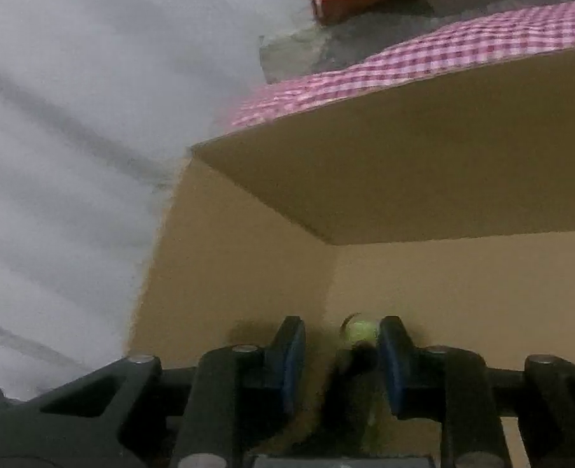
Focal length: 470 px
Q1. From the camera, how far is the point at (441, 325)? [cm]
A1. About 20.5 centimetres.

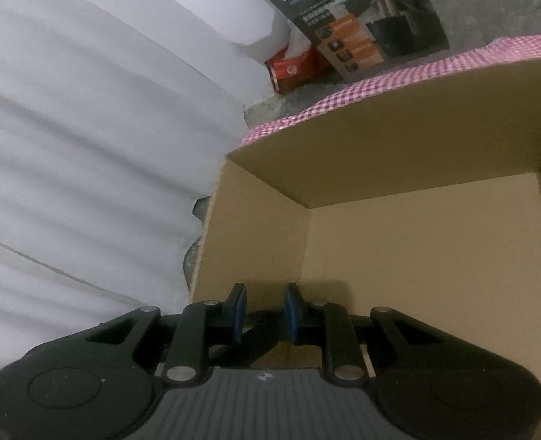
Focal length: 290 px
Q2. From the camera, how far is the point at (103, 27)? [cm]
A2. About 78.3 centimetres.

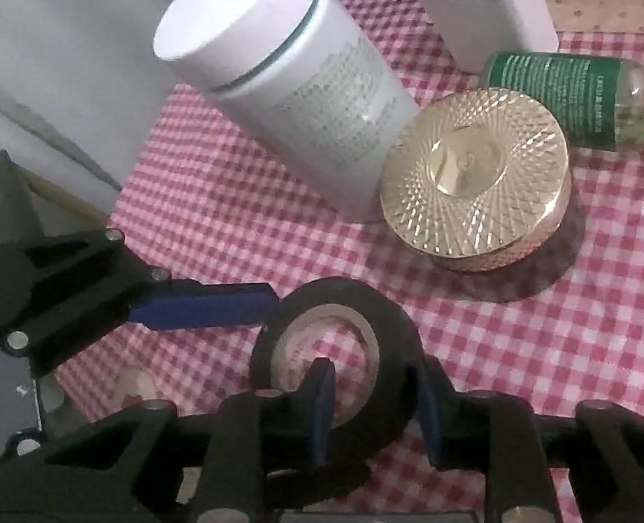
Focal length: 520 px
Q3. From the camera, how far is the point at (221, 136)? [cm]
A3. About 27.6 centimetres.

